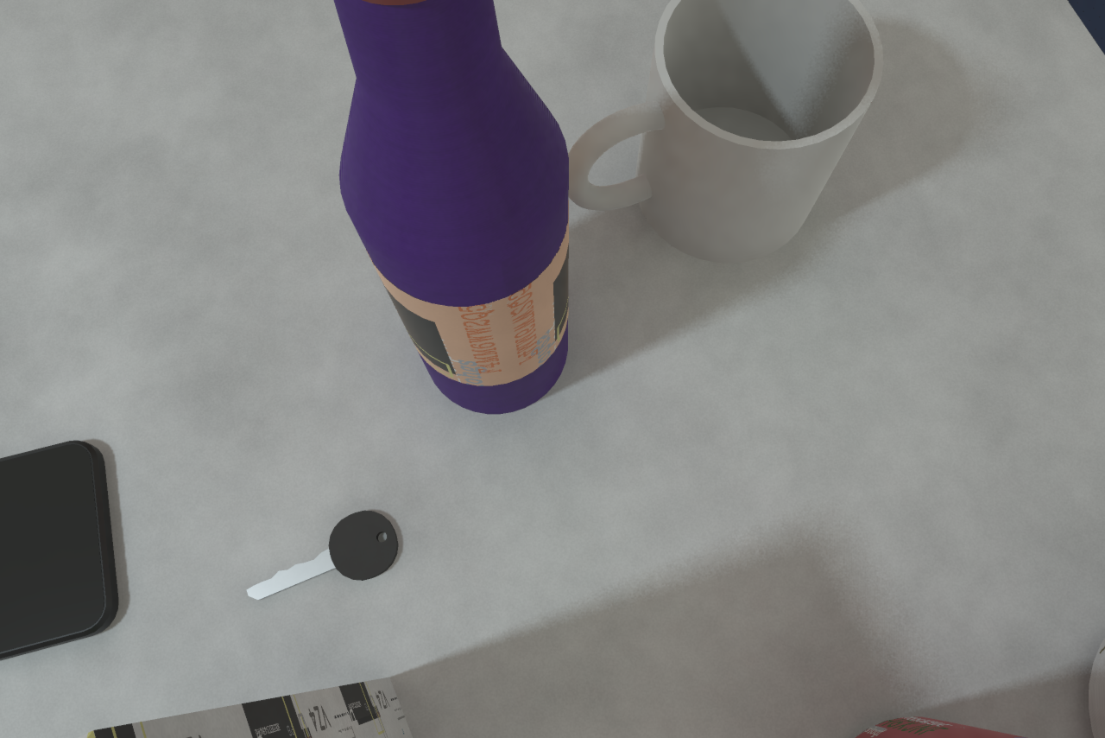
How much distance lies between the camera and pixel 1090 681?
0.995 feet

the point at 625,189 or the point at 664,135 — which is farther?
the point at 625,189

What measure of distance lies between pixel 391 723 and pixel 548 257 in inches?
6.53

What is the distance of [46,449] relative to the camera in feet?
1.097

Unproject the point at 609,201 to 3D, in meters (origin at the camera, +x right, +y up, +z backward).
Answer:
(0.023, 0.067, -0.343)

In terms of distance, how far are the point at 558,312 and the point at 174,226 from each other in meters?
0.195

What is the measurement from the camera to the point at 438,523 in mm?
331

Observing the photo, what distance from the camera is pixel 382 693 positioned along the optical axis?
292 mm

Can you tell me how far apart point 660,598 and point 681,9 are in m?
0.215

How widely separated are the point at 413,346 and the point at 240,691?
5.73 inches

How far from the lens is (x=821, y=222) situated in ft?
1.208

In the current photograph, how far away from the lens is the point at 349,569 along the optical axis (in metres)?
0.323

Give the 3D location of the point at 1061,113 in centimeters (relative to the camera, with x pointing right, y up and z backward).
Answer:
(22.9, 11.5, -38.3)

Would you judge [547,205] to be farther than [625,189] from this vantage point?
No

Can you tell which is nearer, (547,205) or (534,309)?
(547,205)

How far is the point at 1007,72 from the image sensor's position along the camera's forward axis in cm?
39.0

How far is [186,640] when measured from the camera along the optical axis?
319 millimetres
